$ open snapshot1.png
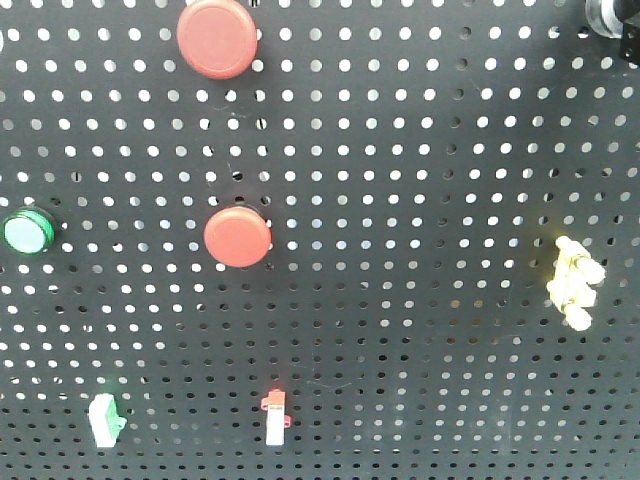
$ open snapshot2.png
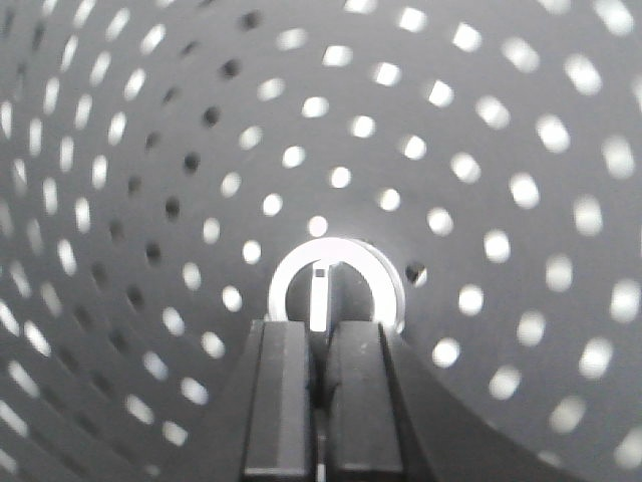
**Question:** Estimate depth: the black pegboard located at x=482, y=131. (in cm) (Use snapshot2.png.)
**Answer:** Its depth is about 13.5 cm.

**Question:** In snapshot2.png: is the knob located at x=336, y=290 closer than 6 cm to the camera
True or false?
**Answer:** false

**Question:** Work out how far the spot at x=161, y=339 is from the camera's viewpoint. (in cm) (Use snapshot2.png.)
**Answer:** 15.5 cm from the camera.

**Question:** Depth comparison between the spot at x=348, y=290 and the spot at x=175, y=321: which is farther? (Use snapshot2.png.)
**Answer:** That would be the spot at x=175, y=321.

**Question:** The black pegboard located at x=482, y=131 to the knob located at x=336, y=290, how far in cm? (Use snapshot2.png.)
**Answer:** Around 5.8 cm.

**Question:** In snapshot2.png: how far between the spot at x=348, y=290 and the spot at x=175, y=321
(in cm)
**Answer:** Around 5.8 cm, point to point.

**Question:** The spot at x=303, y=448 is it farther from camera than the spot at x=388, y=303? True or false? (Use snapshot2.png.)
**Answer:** false

